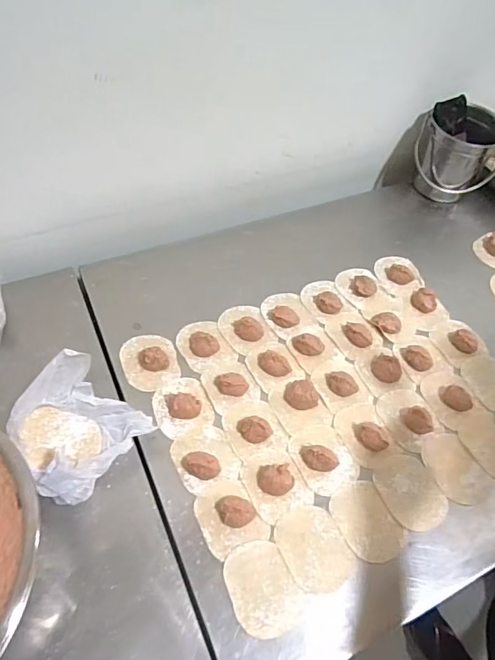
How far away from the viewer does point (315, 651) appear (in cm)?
46.6

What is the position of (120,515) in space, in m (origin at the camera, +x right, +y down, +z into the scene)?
(-0.146, 0.214, 0.530)

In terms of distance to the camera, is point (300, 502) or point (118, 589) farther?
point (300, 502)

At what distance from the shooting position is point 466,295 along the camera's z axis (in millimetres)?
782

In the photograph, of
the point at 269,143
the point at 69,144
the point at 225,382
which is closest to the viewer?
the point at 225,382

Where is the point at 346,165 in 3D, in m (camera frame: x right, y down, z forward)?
(0.184, -0.303, 0.849)

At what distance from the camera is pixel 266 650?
46.3cm

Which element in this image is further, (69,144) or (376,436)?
(69,144)

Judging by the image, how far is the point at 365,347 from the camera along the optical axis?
2.206ft

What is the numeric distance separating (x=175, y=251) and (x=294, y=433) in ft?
1.140

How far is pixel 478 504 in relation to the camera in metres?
0.563

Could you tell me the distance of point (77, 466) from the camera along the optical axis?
0.479m

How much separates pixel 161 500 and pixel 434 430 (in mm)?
368

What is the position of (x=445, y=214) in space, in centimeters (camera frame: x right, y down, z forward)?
(39.2, -22.8, 90.9)

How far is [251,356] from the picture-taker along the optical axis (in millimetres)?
654

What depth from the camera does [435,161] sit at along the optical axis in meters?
0.840

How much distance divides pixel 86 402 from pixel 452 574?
461 millimetres

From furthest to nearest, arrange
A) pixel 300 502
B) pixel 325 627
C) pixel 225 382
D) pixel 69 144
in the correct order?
pixel 69 144 → pixel 225 382 → pixel 300 502 → pixel 325 627

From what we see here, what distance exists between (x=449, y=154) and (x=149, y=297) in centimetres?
59.1

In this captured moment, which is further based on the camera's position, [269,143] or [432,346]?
[269,143]

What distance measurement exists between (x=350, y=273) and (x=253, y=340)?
21.0 centimetres

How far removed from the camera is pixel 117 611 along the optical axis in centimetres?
47.7

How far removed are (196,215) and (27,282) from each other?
0.961 ft
